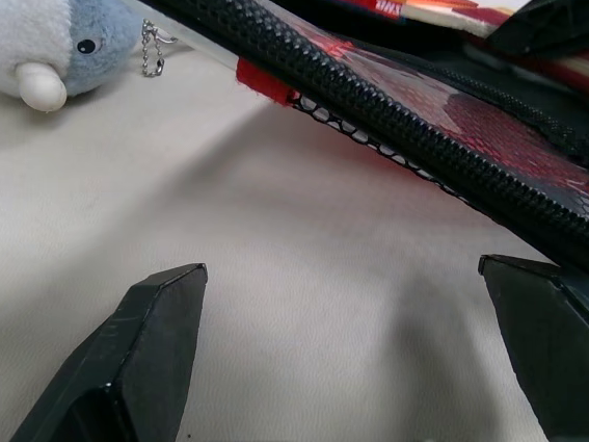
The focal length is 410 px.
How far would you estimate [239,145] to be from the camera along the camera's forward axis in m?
0.170

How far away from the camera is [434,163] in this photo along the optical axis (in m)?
0.067

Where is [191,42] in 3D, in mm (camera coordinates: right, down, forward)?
(-16, -28, 65)

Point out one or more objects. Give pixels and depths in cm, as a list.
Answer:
- small grey-white plush charm (42,39): 15.3 cm

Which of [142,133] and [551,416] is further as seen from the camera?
[142,133]

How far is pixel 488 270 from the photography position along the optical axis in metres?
0.098

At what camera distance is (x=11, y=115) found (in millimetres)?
170

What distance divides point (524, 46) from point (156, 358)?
0.161 m

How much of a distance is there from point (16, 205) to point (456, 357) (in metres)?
0.146

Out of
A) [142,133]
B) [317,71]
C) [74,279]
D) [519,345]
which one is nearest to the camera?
[317,71]

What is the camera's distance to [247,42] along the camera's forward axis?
6.2 cm

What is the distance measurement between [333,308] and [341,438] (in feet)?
0.114

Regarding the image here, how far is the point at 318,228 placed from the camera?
0.456 ft

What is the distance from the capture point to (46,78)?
0.516 ft

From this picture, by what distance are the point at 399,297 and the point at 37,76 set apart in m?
0.155

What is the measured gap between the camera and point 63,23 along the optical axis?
15.3cm

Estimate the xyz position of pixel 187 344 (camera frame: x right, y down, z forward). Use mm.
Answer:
(-22, 26, 86)

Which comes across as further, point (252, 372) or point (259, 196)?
point (259, 196)
